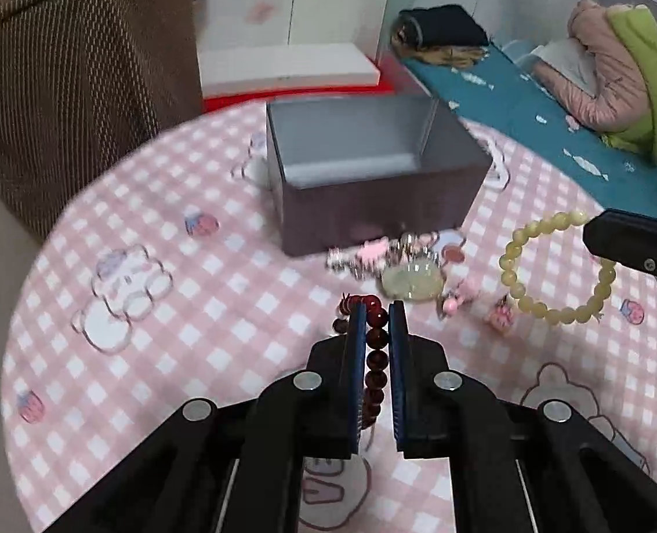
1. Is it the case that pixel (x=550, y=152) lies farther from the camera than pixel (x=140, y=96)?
Yes.
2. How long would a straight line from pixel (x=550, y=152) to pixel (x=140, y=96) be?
40.5 inches.
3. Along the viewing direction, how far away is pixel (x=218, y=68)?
40.1 inches.
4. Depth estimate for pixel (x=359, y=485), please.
6.4 inches.
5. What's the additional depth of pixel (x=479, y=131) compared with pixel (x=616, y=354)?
5.8 inches.
